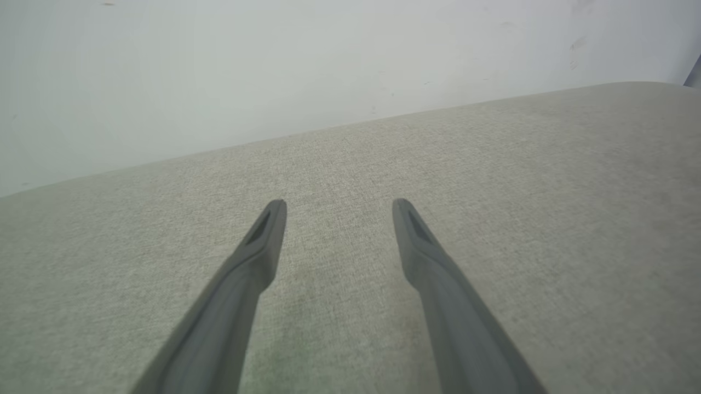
How far does the point at (x=307, y=144) lie from the point of view of this shot? 11.3 inches
How far does the point at (x=127, y=328) lie from the point of view of this shot? 4.9 inches
How far does the point at (x=168, y=55) lie from the point of view of this shot? 15.6 inches
How far does the point at (x=101, y=351) lie from the point of view of this shot? 4.5 inches
How far does the point at (x=480, y=213) lie from the point of view of this shot? 6.6 inches
How far does the point at (x=284, y=26) lie from the point of view of this shot? 16.4 inches
